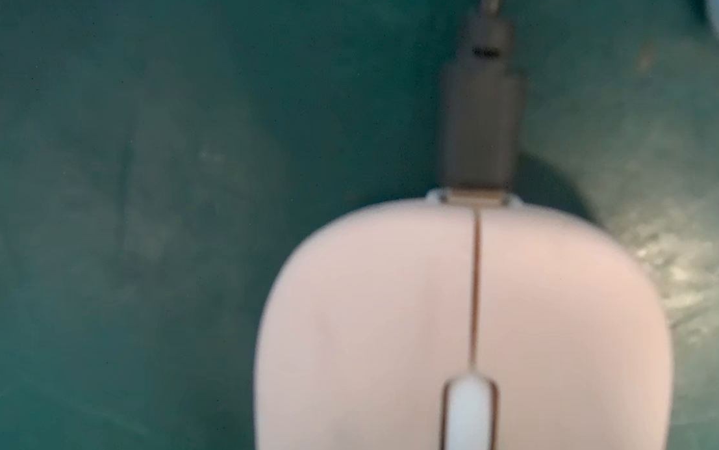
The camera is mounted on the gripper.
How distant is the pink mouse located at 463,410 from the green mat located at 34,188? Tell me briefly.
Around 6.7cm.
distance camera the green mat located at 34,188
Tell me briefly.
I'd say 7.3cm.
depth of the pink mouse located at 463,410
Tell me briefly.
The depth is 5.6cm.
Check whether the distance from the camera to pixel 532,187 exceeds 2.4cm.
Yes
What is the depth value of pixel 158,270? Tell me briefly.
I'd estimate 7.5cm.
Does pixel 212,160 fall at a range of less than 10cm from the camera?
Yes
